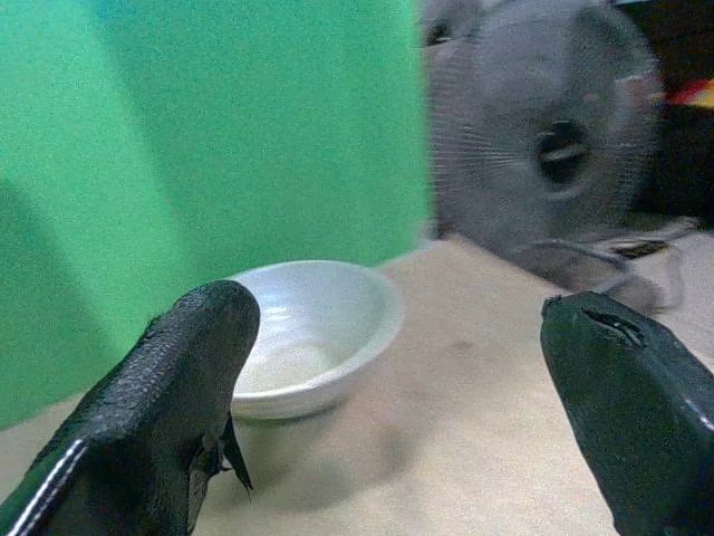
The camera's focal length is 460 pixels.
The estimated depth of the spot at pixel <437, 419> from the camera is 27.2 cm.
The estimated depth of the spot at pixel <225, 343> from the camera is 8.2 cm.
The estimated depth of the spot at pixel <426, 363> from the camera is 31.8 cm.
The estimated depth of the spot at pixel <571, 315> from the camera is 8.8 cm.
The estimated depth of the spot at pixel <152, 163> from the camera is 32.6 cm.
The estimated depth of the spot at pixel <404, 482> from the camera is 23.9 cm.
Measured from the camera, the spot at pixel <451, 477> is 23.7 cm away.
